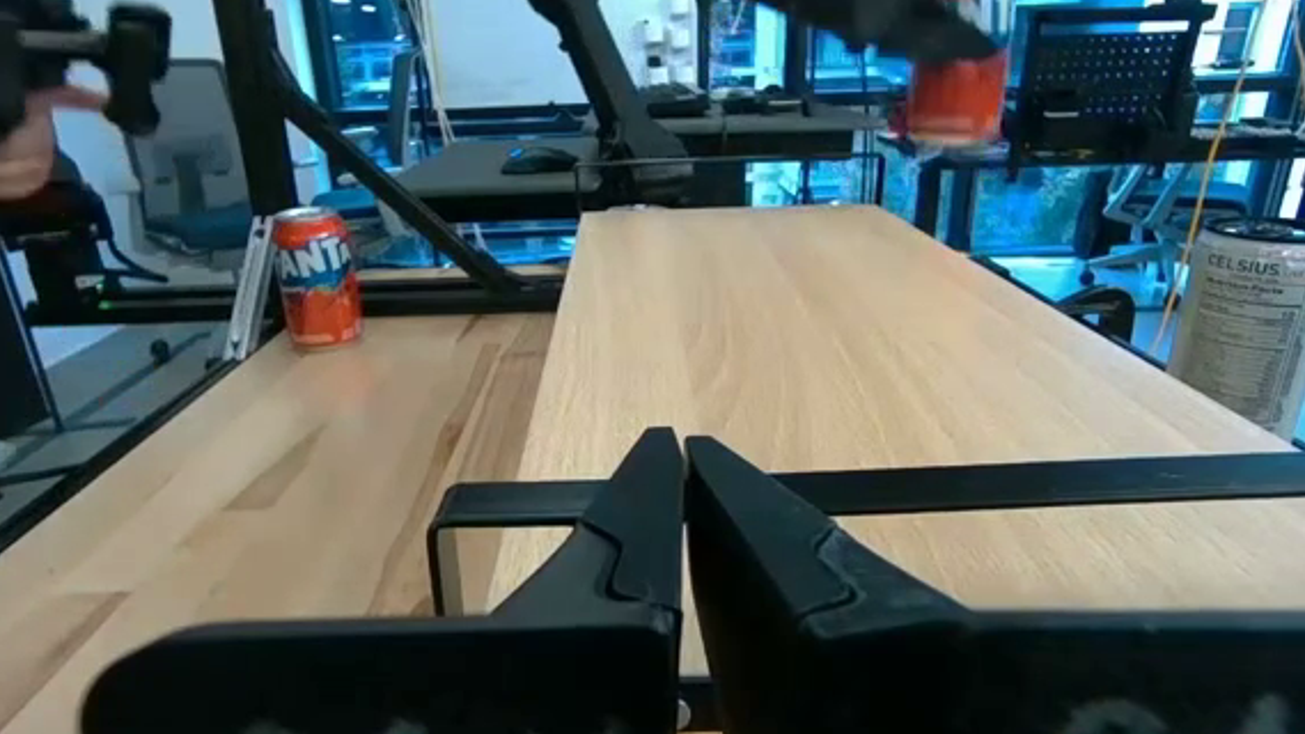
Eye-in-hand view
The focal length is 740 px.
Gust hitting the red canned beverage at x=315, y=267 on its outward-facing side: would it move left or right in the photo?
Right
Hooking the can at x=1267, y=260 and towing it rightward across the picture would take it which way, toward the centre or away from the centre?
Away from the centre
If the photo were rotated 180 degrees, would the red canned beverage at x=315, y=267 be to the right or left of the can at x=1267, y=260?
Right
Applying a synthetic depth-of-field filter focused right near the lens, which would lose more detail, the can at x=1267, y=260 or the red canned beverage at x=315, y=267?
The red canned beverage
